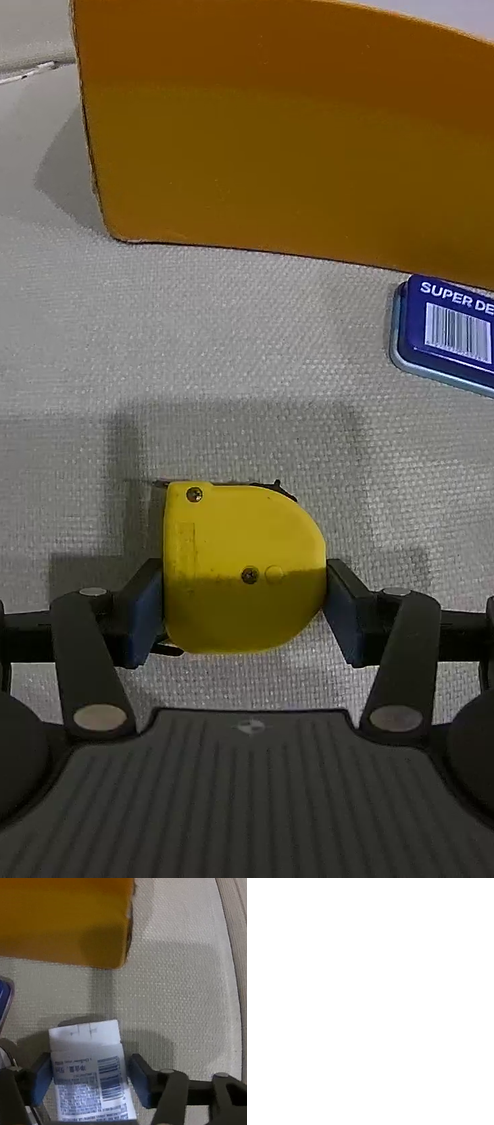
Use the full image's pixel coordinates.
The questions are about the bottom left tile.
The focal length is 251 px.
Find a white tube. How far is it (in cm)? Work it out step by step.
Position in the image: (91, 1075)
Edges: (53, 1077), (125, 1069)
Span in the image = √((125 - 53)² + (1077 - 1069)²) = 72 px
Real span ≈ 3.8 cm
Distance from the camera = focal length · real span / span in the image = 251 · 3.8 / 72 = 13.2 cm
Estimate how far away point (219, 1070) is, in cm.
15.2
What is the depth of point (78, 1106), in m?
0.119
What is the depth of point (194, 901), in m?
0.187
